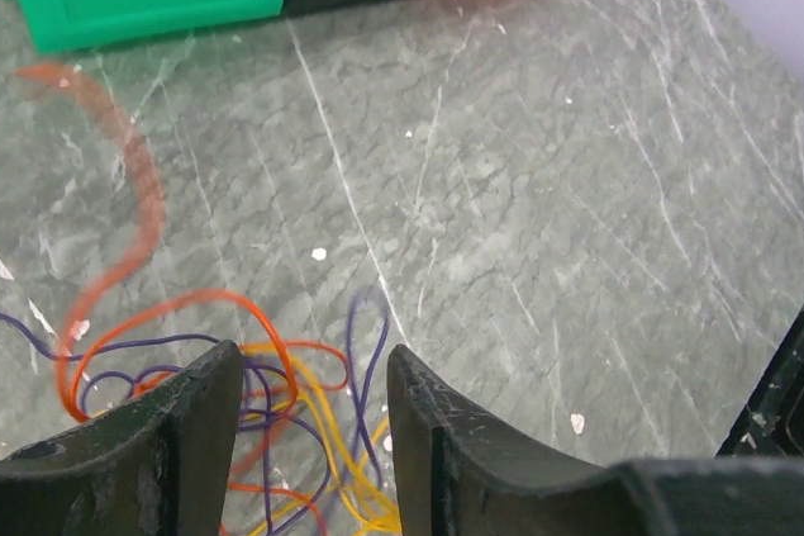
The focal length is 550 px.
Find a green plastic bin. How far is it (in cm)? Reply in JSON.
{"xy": [81, 15], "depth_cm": 23.0}
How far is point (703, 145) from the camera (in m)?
0.40
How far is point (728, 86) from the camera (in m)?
0.44
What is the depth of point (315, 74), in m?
0.31
